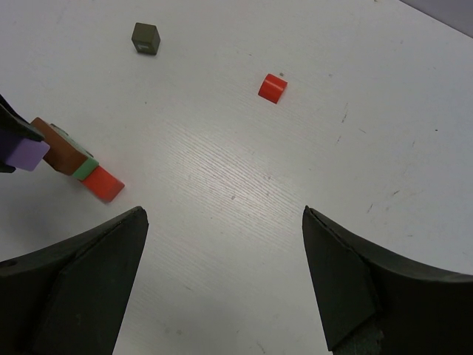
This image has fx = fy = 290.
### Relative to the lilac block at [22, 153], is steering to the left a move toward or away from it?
Toward.

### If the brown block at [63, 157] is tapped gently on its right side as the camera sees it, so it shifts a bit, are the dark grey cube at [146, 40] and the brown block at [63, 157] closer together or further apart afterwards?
Further apart.

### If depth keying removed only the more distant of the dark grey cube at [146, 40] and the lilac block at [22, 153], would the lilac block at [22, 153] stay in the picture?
Yes.

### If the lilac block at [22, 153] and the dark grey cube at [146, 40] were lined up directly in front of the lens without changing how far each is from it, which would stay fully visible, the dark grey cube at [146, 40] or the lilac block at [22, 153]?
The lilac block.

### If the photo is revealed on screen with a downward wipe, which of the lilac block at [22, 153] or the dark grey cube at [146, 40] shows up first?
The dark grey cube.

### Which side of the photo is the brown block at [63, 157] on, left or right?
Left.

